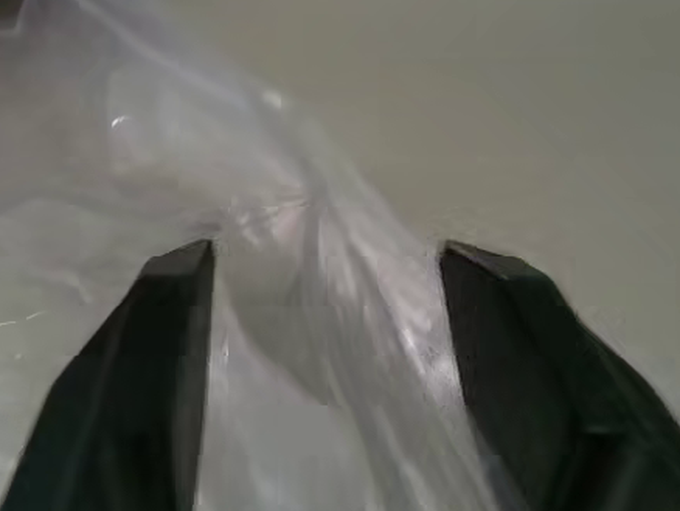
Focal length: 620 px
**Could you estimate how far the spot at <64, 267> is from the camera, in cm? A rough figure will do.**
13 cm

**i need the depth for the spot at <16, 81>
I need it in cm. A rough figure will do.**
15 cm

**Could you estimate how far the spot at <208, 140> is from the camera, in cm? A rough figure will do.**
13 cm

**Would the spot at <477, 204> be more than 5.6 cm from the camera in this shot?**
yes

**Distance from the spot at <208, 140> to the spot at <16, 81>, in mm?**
59 mm

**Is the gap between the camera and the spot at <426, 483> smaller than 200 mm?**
yes

